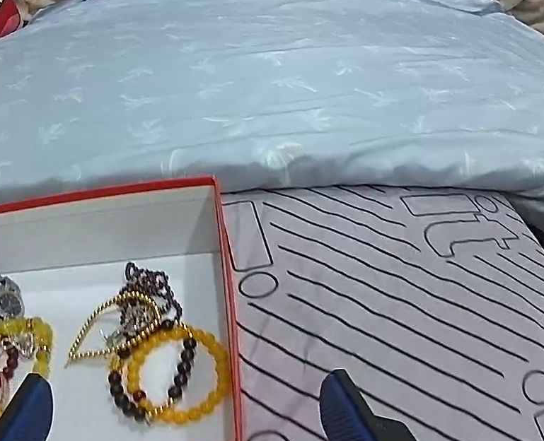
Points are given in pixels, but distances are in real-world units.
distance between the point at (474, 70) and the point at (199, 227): 51.4 cm
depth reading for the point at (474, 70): 58.6 cm
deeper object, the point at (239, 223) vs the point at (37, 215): the point at (239, 223)
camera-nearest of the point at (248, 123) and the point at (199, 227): the point at (199, 227)
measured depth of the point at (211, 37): 63.3 cm
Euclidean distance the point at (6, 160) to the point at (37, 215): 14.1 cm
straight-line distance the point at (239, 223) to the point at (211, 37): 41.1 cm
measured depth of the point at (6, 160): 36.6 cm
